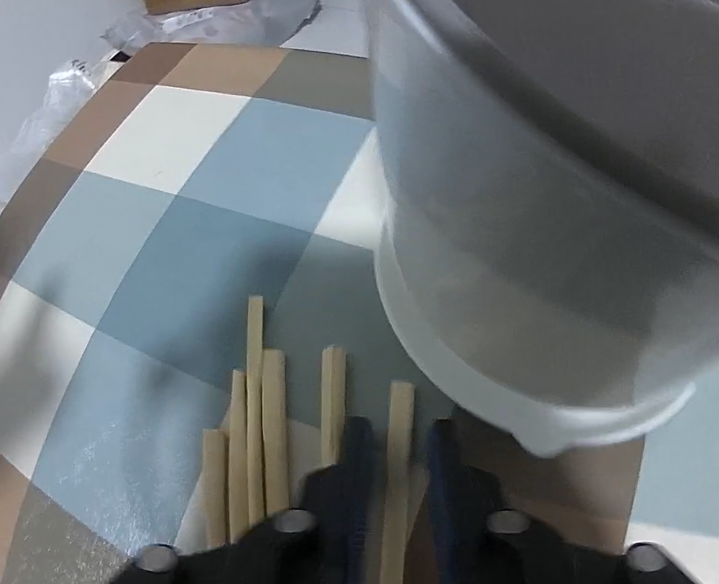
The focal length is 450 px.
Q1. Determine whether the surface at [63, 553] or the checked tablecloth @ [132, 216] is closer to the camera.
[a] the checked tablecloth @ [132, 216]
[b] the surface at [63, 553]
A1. b

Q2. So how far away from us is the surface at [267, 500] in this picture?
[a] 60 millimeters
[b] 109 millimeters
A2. b

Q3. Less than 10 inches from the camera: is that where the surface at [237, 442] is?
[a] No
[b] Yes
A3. b

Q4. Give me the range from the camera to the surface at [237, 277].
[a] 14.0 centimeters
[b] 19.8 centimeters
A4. a

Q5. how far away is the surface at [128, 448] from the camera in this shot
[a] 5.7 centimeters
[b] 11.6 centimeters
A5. b

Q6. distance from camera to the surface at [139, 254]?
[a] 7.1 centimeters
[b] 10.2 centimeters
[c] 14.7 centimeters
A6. c

